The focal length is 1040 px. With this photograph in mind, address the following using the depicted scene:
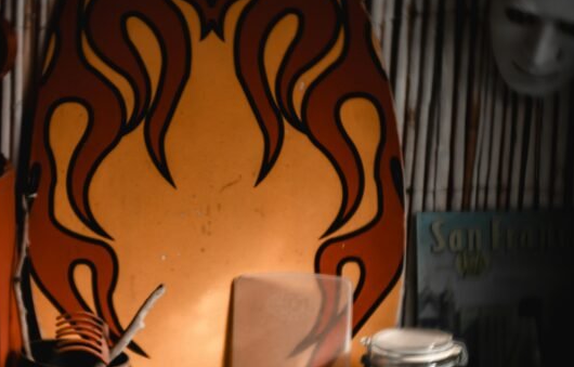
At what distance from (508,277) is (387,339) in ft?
1.25

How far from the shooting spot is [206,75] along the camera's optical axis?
235 centimetres

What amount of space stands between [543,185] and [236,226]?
28.3 inches

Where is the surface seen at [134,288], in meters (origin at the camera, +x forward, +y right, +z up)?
(2.36, -0.35, -0.24)

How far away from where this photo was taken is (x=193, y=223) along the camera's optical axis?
7.75 ft

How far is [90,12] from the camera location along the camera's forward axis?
231cm

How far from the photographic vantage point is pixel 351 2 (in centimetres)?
238

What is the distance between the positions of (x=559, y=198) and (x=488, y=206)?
165 mm

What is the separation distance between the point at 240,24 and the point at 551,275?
0.93 metres

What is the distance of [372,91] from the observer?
7.85 ft

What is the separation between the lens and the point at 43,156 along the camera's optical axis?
2317 mm

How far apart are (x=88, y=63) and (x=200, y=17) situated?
275 mm

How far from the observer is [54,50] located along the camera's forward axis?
7.57 feet

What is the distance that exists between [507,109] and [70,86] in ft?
3.29

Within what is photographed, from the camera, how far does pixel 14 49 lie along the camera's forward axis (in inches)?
90.0

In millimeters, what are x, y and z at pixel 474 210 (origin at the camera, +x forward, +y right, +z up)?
(2459, 432, -63)

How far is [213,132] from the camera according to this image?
7.72 ft

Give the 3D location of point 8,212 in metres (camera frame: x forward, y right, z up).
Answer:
(2.21, -0.60, -0.06)
